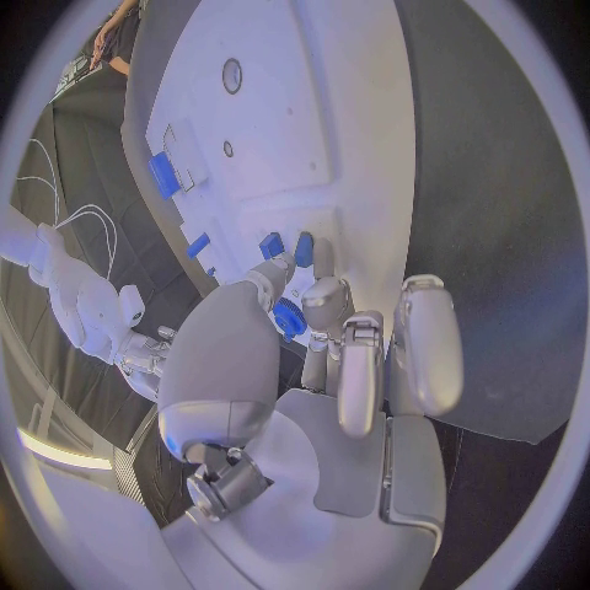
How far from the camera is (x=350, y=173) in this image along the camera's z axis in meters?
0.090

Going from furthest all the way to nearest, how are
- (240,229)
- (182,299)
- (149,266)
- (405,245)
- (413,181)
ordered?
(182,299), (149,266), (240,229), (405,245), (413,181)

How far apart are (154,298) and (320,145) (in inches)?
48.82

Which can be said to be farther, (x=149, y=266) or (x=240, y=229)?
(x=149, y=266)

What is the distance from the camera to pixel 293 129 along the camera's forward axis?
8.3cm

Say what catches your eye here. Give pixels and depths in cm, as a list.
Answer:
- small blue cylindrical peg (290, 320): 22.6 cm

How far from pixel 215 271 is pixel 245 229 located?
0.508ft

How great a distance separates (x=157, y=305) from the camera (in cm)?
89.4

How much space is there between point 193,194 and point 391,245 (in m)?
0.265

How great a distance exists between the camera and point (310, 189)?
112 millimetres

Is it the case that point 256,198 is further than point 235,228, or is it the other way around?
point 235,228

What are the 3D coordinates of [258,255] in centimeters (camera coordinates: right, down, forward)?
(-4.6, -3.9, 19.1)

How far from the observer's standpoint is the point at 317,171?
0.094m

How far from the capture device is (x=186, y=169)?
0.144 m

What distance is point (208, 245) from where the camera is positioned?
0.249 meters

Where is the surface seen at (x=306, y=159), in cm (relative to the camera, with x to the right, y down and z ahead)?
(0.5, -7.0, 9.2)

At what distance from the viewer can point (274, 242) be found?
147 millimetres

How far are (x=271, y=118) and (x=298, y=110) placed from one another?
0.070 ft
